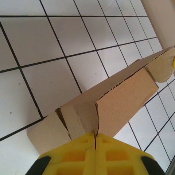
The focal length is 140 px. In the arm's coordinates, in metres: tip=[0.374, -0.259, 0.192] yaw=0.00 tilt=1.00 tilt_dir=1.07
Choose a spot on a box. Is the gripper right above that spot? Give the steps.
Box: at (121, 98)
Spot straight below the gripper: (25, 142)
Error right in the picture ≈ 0.056 m
Error up in the picture ≈ 0.045 m
Picture right, in the arm's axes = (cos(yaw), sin(yaw)) = (cos(0.00), sin(0.00)) = (1.000, 0.000)
Picture up, in the arm's axes = (-sin(yaw), cos(yaw)) = (0.000, 1.000)
Move = error right × picture right + error up × picture up = 0.056 × (1.000, 0.000) + 0.045 × (0.000, 1.000) = (0.056, 0.045) m
New position = tip + move = (0.374, -0.259) + (0.056, 0.045) = (0.430, -0.214) m
Length of the move = √(0.056² + 0.045²) = 0.072 m
Lined up (within 0.02 m)? 0.072 ≥ 0.02, so no
